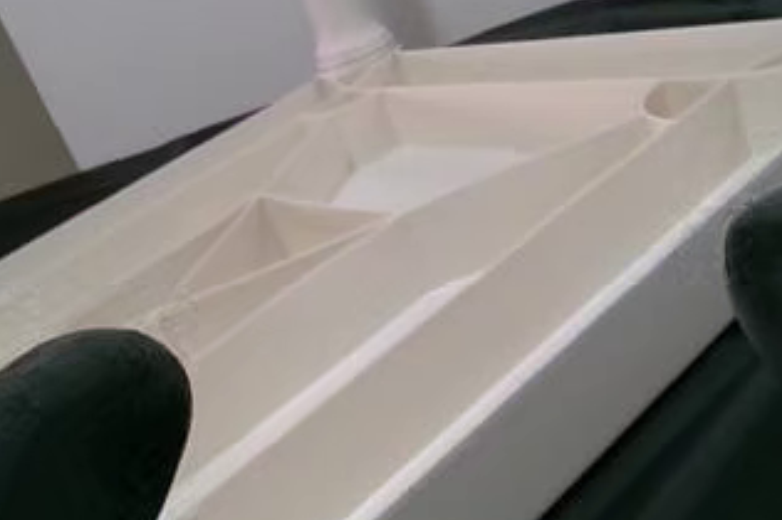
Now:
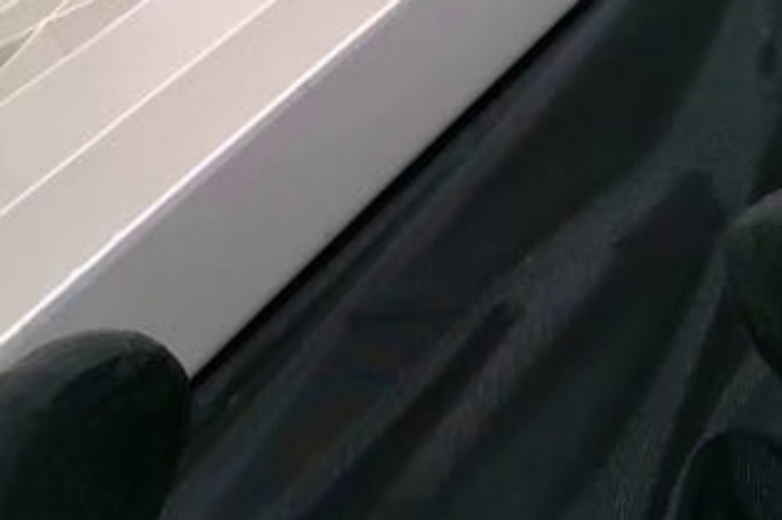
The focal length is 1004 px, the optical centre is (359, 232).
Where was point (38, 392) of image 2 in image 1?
on the gripper
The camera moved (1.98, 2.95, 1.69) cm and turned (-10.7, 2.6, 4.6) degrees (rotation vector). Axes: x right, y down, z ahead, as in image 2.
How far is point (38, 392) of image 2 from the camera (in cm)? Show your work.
In image 1: it moves with the camera, so can't triangulate
Depth by eye ≈ 8.0 cm
